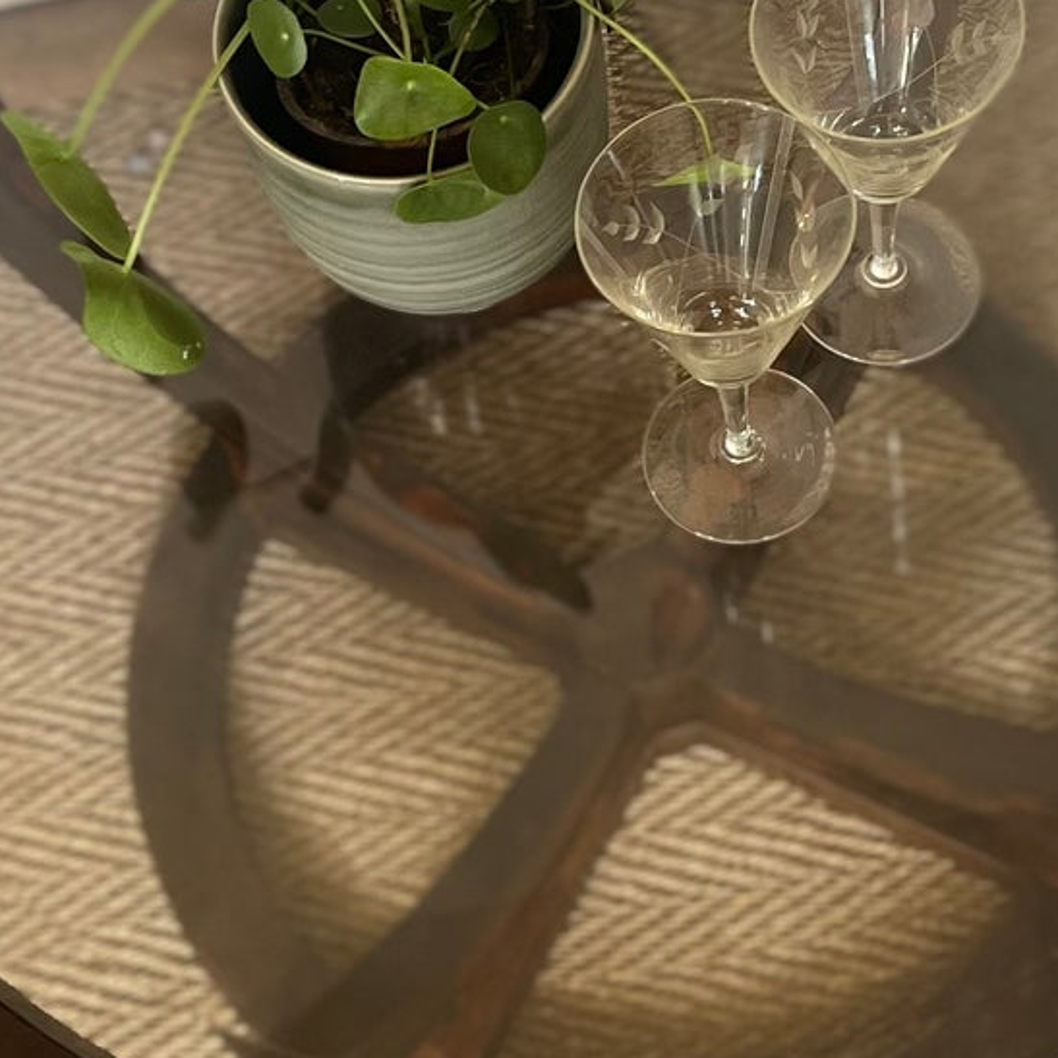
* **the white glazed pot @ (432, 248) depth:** 84cm
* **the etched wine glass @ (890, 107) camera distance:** 89cm
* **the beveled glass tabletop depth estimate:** 87cm
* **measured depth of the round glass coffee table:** 85cm
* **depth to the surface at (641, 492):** 88cm
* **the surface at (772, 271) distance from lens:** 87cm
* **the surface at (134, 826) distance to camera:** 85cm
